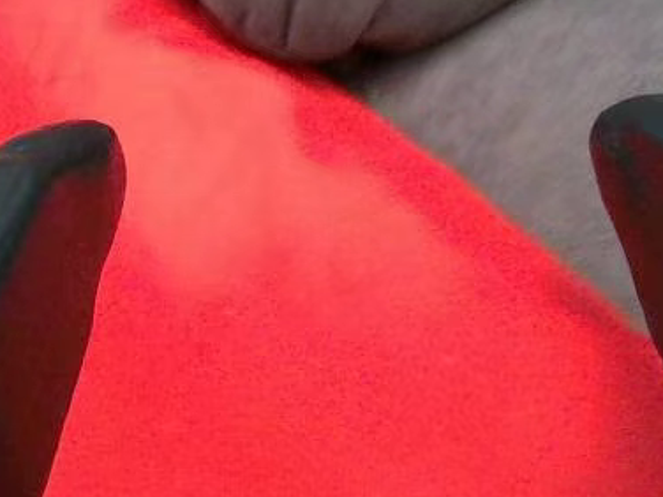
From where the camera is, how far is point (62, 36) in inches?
8.00

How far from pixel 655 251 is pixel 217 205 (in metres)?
0.10

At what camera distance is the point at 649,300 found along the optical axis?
0.314ft

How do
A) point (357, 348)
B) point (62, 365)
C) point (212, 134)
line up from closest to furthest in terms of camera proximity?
point (62, 365) < point (357, 348) < point (212, 134)

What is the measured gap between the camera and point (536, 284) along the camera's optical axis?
0.15 m

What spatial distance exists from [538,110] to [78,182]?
0.473 ft

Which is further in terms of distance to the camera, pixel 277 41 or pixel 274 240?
pixel 277 41

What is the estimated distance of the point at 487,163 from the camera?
19.2 centimetres

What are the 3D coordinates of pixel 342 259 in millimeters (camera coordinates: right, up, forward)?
(2, -2, 161)

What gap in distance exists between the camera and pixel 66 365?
77 mm

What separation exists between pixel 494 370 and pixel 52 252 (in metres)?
0.09

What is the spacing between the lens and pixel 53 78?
0.20 meters

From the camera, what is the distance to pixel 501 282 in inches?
6.03

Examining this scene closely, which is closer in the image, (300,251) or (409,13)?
(300,251)

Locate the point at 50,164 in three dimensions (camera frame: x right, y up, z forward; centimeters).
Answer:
(-3.0, 0.9, 7.4)

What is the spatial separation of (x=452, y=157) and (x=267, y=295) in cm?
7.2

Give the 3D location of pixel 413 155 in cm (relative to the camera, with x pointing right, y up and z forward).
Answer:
(2.0, 2.3, 17.8)

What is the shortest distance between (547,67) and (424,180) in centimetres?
5.7

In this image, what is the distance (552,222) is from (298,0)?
9.1 cm

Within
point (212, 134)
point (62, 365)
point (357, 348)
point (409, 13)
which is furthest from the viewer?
point (409, 13)

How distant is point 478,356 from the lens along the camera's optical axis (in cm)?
14.4

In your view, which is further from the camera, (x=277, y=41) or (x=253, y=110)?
(x=277, y=41)

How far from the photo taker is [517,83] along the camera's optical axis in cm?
19.9
